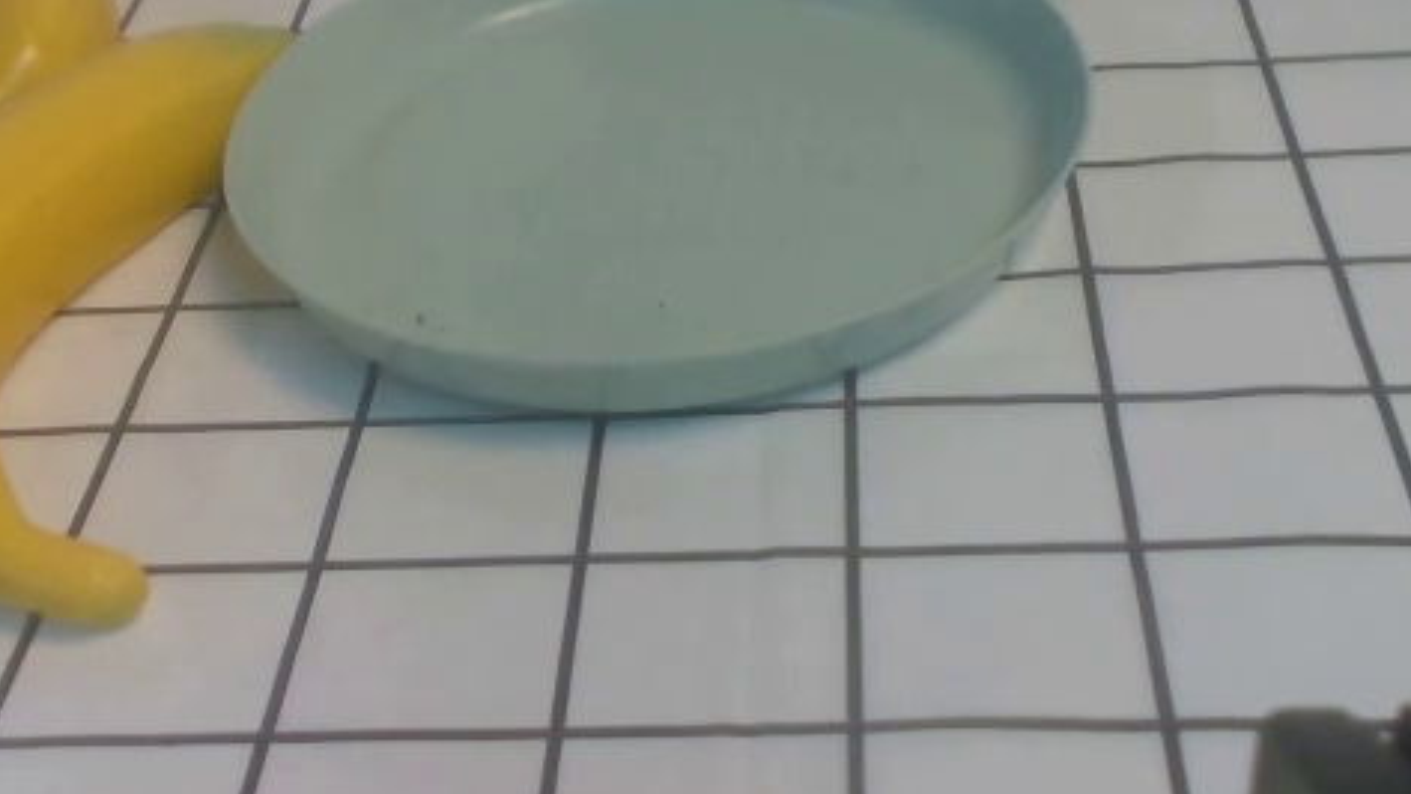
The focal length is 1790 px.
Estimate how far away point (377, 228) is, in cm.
39.3
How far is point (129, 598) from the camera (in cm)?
31.0
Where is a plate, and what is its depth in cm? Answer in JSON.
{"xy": [651, 159], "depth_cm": 40.6}
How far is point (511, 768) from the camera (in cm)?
28.5
